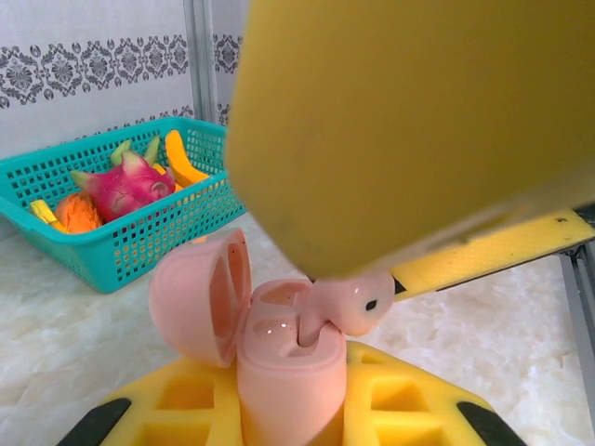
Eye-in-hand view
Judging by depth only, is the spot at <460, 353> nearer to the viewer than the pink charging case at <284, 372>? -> No
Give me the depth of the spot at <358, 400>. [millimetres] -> It's about 62 mm away.
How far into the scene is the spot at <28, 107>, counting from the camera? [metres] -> I'd estimate 0.495 m.
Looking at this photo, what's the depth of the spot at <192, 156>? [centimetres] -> It's 66.9 cm away.
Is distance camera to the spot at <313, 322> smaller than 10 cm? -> Yes
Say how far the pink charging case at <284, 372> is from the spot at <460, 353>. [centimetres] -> I get 36.9 cm.
